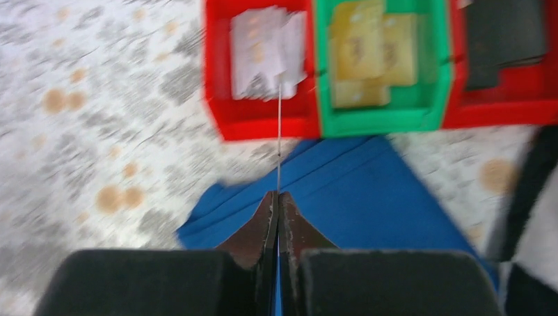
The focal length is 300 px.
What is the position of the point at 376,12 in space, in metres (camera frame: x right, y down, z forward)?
(0.115, -0.172, 0.354)

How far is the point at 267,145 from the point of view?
1.252ft

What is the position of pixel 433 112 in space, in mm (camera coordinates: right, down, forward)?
(152, -45, 295)

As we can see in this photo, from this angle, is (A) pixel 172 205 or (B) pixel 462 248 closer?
(B) pixel 462 248

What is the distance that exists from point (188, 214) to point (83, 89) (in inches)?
10.03

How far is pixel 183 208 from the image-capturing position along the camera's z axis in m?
0.401

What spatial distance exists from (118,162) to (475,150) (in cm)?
45.7

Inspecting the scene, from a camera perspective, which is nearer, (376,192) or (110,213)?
(376,192)

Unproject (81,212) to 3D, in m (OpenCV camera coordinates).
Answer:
(-0.288, 0.080, 0.436)

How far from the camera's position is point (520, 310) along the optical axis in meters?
0.249

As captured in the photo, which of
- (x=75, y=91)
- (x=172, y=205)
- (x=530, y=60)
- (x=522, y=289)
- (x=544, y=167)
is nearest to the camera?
(x=522, y=289)

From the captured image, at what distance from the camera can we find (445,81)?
267mm

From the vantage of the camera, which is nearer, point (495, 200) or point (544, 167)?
point (544, 167)

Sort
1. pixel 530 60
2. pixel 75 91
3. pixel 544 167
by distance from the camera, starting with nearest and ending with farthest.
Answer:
pixel 544 167, pixel 530 60, pixel 75 91

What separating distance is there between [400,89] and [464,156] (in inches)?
4.04

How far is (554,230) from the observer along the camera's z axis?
0.243m

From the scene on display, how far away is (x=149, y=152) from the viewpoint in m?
0.417

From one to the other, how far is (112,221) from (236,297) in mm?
453

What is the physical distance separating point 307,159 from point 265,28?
17.2 centimetres

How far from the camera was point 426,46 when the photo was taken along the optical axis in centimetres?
31.0

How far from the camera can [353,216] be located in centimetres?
32.1

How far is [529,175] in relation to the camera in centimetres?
29.9

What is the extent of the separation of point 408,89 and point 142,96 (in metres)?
0.351
